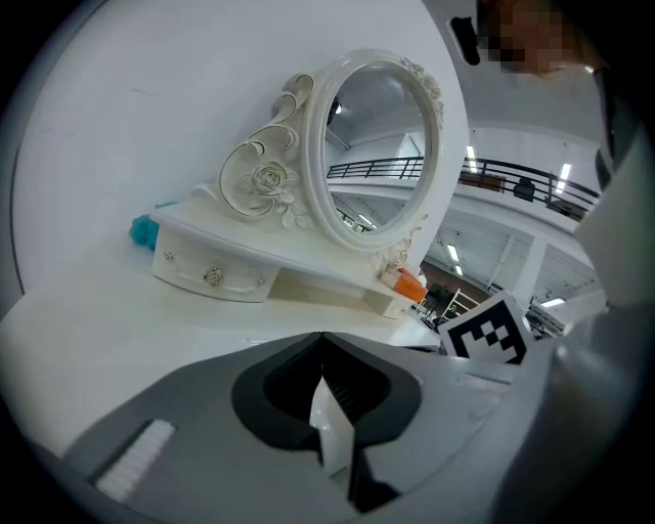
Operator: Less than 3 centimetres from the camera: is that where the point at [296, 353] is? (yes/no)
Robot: no
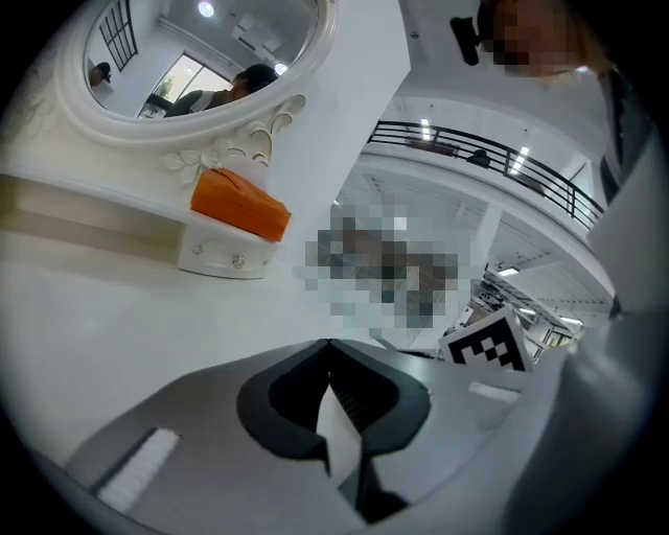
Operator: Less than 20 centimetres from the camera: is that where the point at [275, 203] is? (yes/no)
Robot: no
